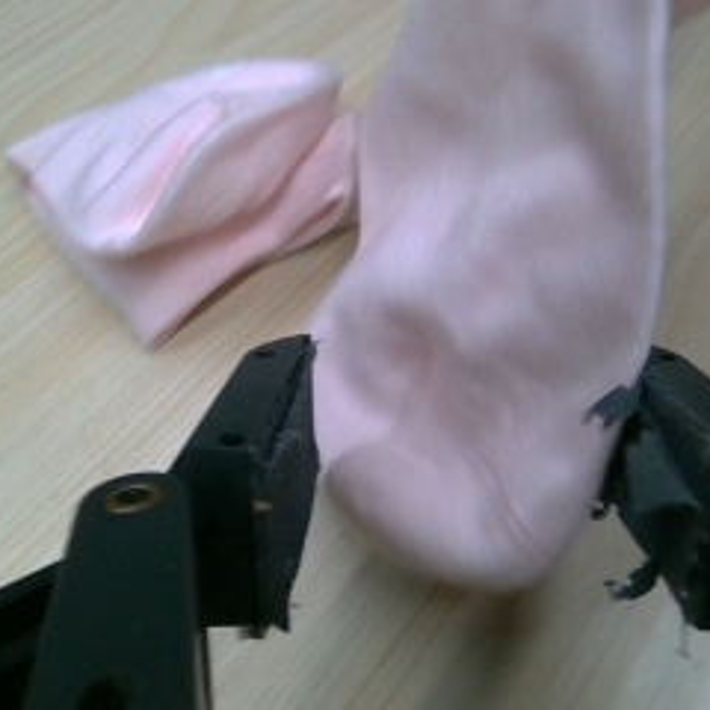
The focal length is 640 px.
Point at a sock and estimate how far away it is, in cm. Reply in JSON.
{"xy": [190, 181], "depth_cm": 13.5}
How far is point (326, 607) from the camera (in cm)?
12.3
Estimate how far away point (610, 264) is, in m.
0.079
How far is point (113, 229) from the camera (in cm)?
13.8
